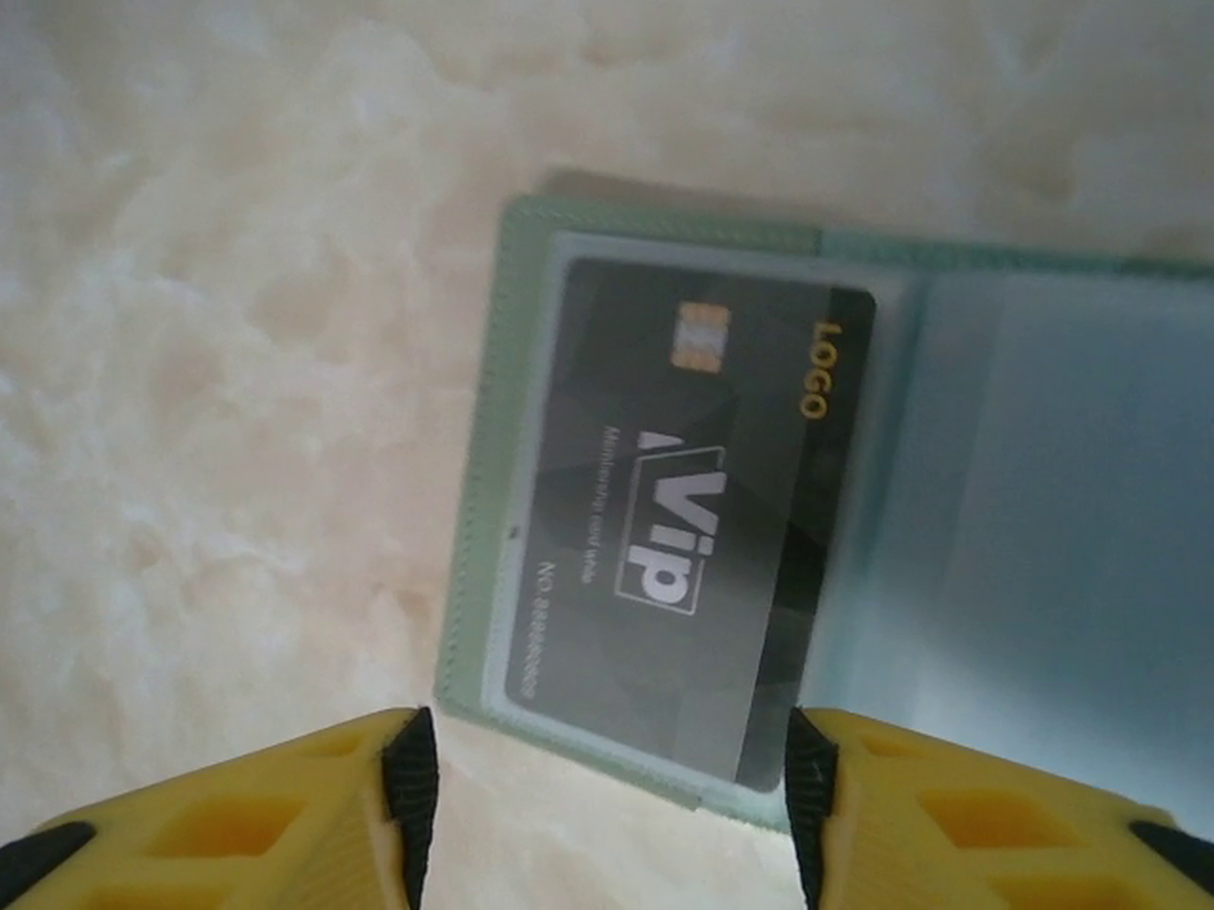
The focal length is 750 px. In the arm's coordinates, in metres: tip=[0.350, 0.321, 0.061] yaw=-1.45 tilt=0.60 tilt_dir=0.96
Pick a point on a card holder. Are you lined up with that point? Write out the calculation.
Card holder: at (1034, 514)
Where the gripper would land if lowered vertically: (712, 656)
Error right in the image ≈ 0.048 m
Error up in the image ≈ 0.027 m
Image right, in the arm's axes = (cos(yaw), sin(yaw)) = (cos(-1.45), sin(-1.45)) = (0.121, -0.993)
Image up, in the arm's axes = (-sin(yaw), cos(yaw)) = (0.993, 0.121)
Move = error right × image right + error up × image up = 0.048 × (0.121, -0.993) + 0.027 × (0.993, 0.121) = (0.033, -0.044) m
Goal = tip + move = (0.350, 0.321) + (0.033, -0.044) = (0.383, 0.277) m
Length of the move = √(0.033² + (-0.044)²) = 0.055 m
Lined up (within 0.02 m)? 0.055 ≥ 0.02, so no
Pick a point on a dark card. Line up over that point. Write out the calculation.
Dark card: at (693, 533)
Where the gripper would land if lowered vertically: (712, 656)
Error right in the image ≈ -0.003 m
Error up in the image ≈ 0.022 m
Image right, in the arm's axes = (cos(yaw), sin(yaw)) = (cos(-1.45), sin(-1.45)) = (0.121, -0.993)
Image up, in the arm's axes = (-sin(yaw), cos(yaw)) = (0.993, 0.121)
Move = error right × image right + error up × image up = -0.003 × (0.121, -0.993) + 0.022 × (0.993, 0.121) = (0.021, 0.006) m
Goal = tip + move = (0.350, 0.321) + (0.021, 0.006) = (0.371, 0.327) m
Length of the move = √(0.021² + 0.006²) = 0.022 m
Lined up before moving (within 0.02 m)? 0.022 ≥ 0.02, so no
